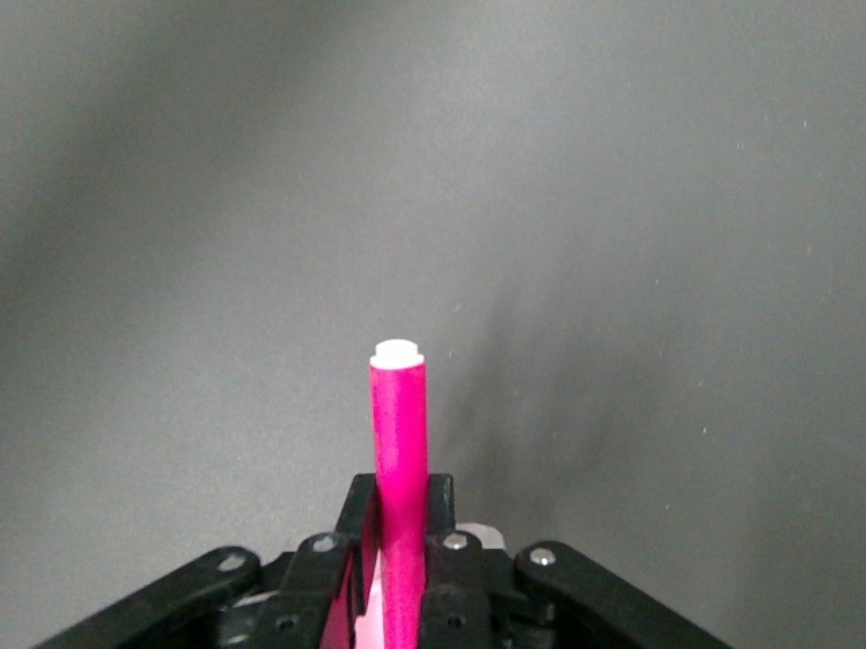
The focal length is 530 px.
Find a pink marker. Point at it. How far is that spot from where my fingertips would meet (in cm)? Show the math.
Where the fingertips would meet: at (404, 528), depth ≈ 16.4 cm
Pink marker: at (398, 375), depth ≈ 14.2 cm
Forward = object depth - fingertip depth = 14.2 - 16.4 = -2.2 cm
Right of the fingertips ≈ 0.0 cm
Down from the fingertips ≈ -5.0 cm
Total distance = √(forward² + right² + down²) = √((-2.2)² + 0.0² + (-5.0)²) = 5.5 cm
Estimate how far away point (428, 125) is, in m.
0.333
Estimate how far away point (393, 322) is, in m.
0.308
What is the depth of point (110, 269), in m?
0.304
